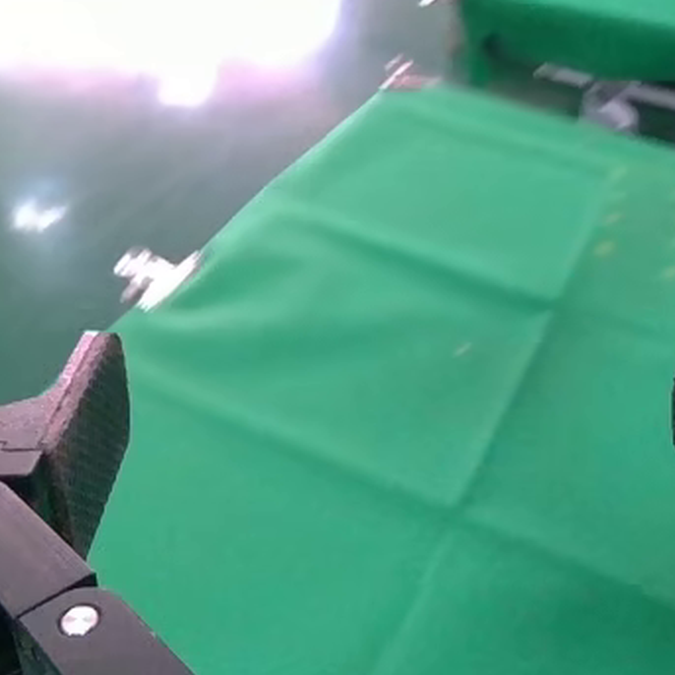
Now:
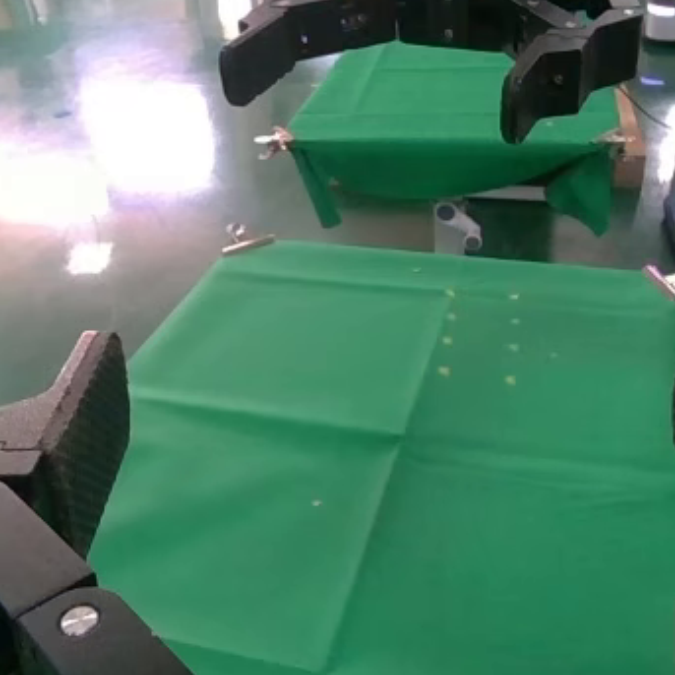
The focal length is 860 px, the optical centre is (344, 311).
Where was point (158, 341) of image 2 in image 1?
[312, 160]
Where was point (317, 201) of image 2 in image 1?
[472, 58]
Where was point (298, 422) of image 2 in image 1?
[449, 268]
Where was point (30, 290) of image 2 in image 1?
[144, 103]
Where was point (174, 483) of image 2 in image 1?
[320, 302]
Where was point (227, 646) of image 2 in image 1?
[364, 468]
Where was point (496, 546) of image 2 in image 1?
[645, 430]
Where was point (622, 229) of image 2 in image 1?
out of view
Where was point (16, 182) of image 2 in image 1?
out of view
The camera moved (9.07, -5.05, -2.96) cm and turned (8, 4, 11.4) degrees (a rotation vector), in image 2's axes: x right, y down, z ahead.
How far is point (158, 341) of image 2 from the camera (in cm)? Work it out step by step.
In image 1: (312, 160)
Lens distortion: small
Without the rotation = (312, 160) rotated by (-8, -4, -11.4) degrees = (236, 295)
Shift in x = 236 - 158 = 78 px
Pixels from centre = 236 - 344 = -108 px
Depth = (focal length · move right - pixels from centre · move ahead) / shift = (860 · 9.07 - (-108) · (-2.96)) / 78 = (7800.2 - 319.68) / 78 = 7480.52 / 78 = 95.9 cm
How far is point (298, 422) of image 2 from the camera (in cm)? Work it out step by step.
In image 1: (449, 268)
Lens distortion: small
Without the rotation = (449, 268) rotated by (-8, -4, -11.4) degrees = (390, 374)
Shift in x = 390 - 298 = 92 px
Pixels from centre = 390 - 344 = 46 px
Depth = (focal length · move right - pixels from centre · move ahead) / shift = (860 · 9.07 - 46 · (-2.96)) / 92 = (7800.2 - (-136.16)) / 92 = 7936.36 / 92 = 86.3 cm
